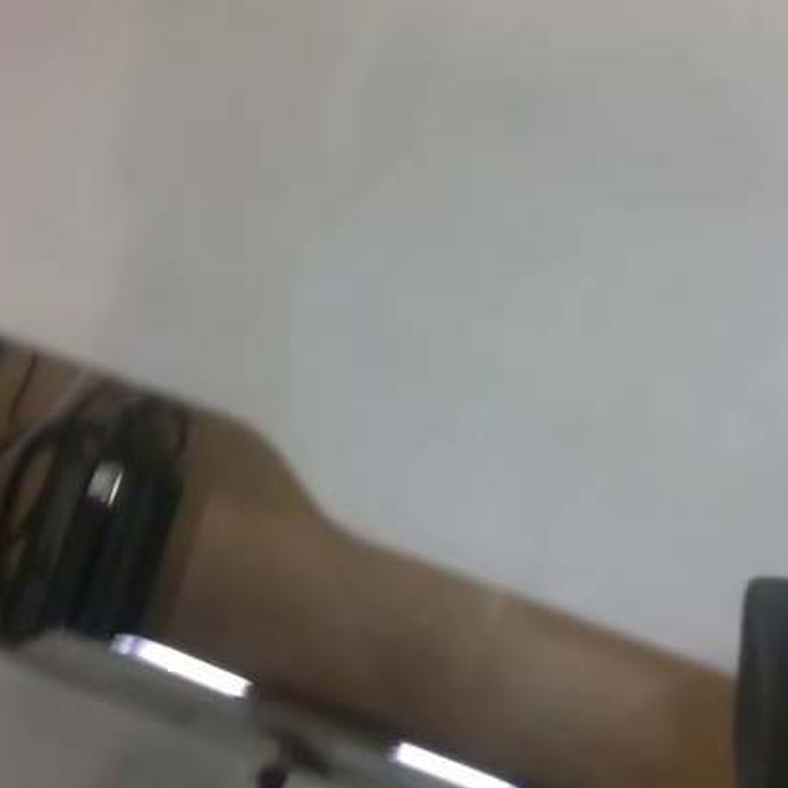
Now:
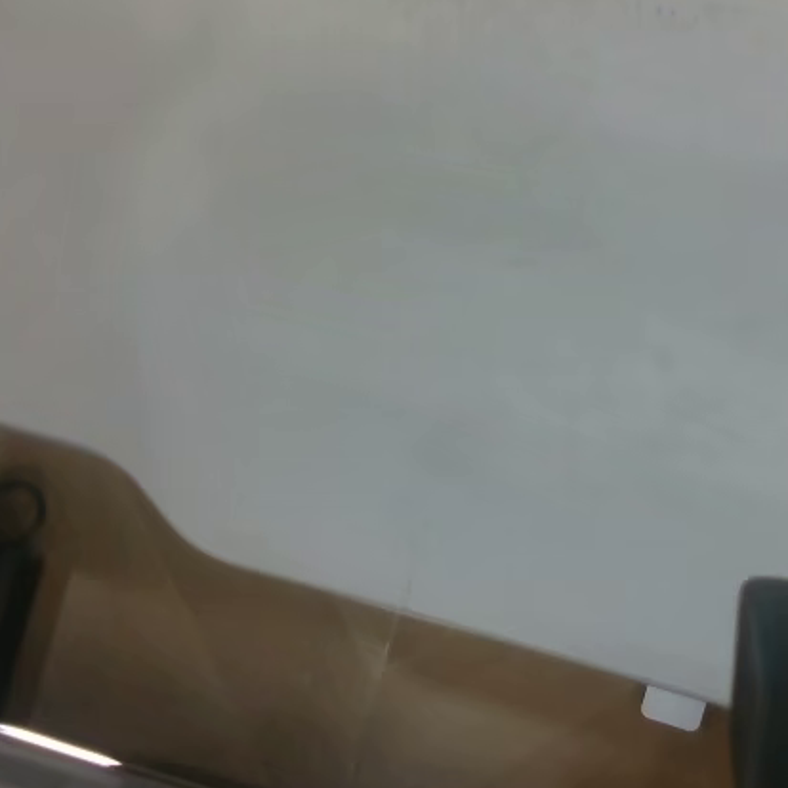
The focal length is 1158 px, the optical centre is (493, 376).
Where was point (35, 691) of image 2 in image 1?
[172, 606]
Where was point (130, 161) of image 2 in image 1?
[286, 131]
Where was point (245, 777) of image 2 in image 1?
[365, 704]
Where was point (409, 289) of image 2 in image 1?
[556, 272]
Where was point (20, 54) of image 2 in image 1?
[182, 19]
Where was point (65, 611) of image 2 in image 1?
[202, 533]
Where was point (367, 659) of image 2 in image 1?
[486, 600]
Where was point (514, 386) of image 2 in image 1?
[659, 378]
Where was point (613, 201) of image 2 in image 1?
[774, 188]
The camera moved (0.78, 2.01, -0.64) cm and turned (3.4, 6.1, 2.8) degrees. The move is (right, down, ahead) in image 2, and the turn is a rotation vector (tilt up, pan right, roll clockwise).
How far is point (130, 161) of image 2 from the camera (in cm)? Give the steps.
In image 1: (286, 131)
Lens distortion: small
Corrected for the turn = (286, 131) rotated by (-3.4, -6.1, -2.8) degrees = (148, 210)
Disparity in y = 210 - 161 = 49 px
Pixels from centre = 210 - 376 = -166 px
Depth = (focal length · move down - pixels from centre · move ahead) / disparity = (1158 · 2.01 - (-166) · (-0.64)) / 49 = (2327.58 - 106.24) / 49 = 2221.34 / 49 = 45.3 cm
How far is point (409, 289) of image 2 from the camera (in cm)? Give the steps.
In image 1: (556, 272)
Lens distortion: small
Corrected for the turn = (556, 272) rotated by (-3.4, -6.1, -2.8) degrees = (429, 341)
Disparity in y = 341 - 289 = 52 px
Pixels from centre = 341 - 376 = -35 px
Depth = (focal length · move down - pixels from centre · move ahead) / disparity = (1158 · 2.01 - (-35) · (-0.64)) / 52 = (2327.58 - 22.4) / 52 = 2305.18 / 52 = 44.3 cm
